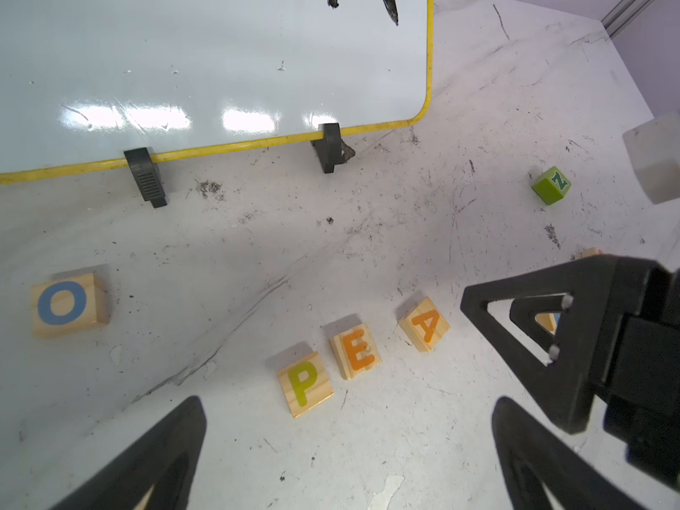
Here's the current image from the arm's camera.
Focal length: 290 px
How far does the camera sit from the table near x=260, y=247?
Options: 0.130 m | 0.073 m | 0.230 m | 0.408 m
0.230 m
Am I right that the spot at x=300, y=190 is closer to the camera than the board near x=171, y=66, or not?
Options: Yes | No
No
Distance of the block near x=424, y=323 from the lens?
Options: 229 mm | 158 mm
229 mm
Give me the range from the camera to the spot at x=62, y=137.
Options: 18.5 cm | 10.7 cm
18.5 cm
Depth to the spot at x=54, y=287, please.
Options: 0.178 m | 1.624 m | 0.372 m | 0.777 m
0.178 m
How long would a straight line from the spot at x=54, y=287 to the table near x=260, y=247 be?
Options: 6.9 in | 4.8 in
4.8 in
